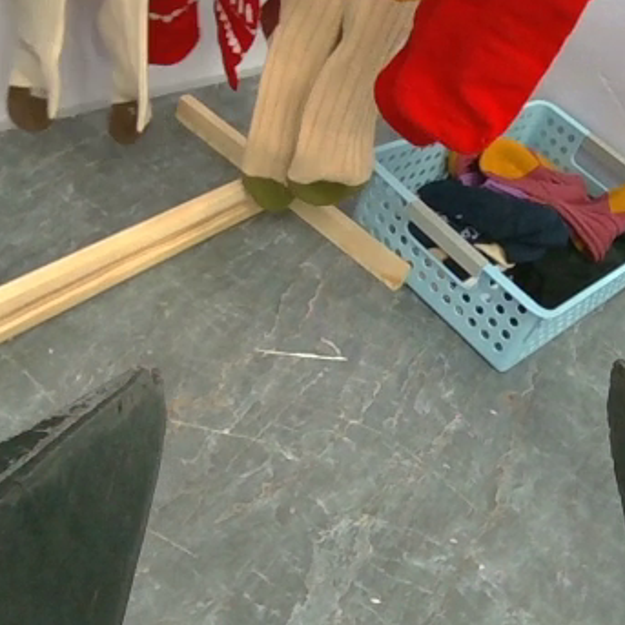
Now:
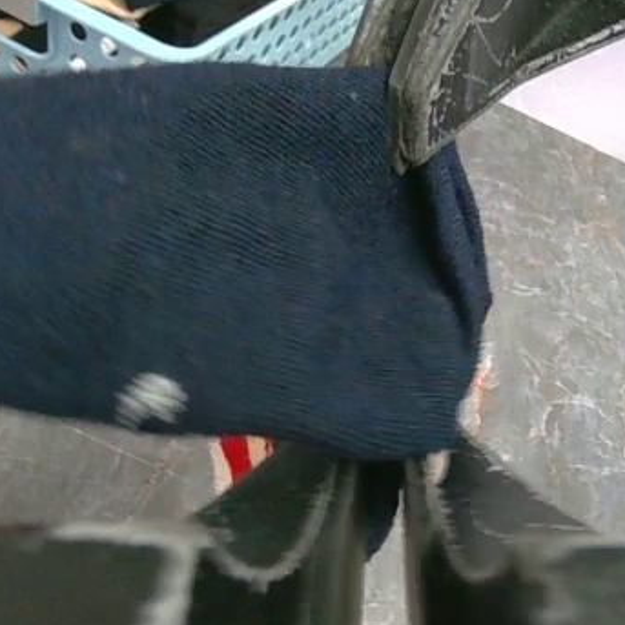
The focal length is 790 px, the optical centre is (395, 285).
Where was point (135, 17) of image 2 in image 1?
[510, 267]
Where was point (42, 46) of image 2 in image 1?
[463, 276]
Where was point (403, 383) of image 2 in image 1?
moved
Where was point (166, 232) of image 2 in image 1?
moved
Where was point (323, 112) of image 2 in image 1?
moved
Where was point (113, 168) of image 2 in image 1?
moved
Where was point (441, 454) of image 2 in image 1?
on the gripper
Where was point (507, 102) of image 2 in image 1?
out of view
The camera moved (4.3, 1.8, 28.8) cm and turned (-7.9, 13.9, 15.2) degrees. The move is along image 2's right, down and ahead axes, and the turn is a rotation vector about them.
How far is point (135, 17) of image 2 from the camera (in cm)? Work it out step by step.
In image 1: (510, 267)
Lens distortion: small
With the camera's turn undone = (510, 267) rotated by (7.9, -13.9, -15.2) degrees = (296, 154)
Shift in x = 296 − 135 = 161 px
Pixels from centre = 296 − 395 = -99 px
Depth = (focal length × move right − pixels from centre × move ahead) ÷ shift = (790 × 4.3 − (-99) × 28.8) ÷ 161 = (3397 − (-2851.2)) ÷ 161 = 6248.2 ÷ 161 = 38.8 cm
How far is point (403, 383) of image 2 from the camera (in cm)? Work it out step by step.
In image 1: it moved, so can't triangulate
Depth ≈ 10.0 cm
